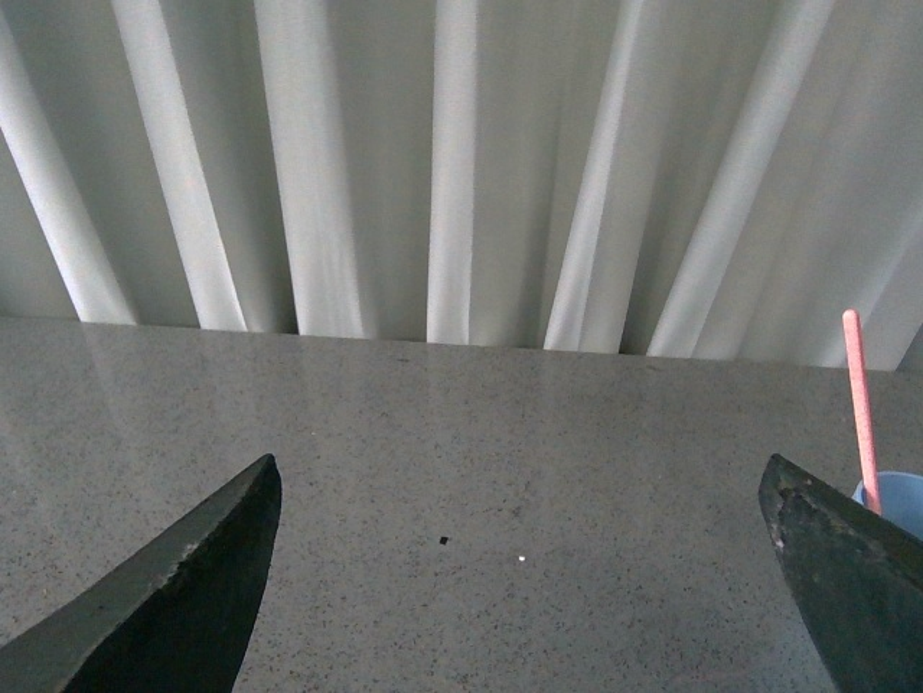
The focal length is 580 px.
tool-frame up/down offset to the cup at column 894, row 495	down by 7.4 inches
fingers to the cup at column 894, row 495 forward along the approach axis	7.4 inches
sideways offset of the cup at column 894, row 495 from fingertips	right by 10.4 inches
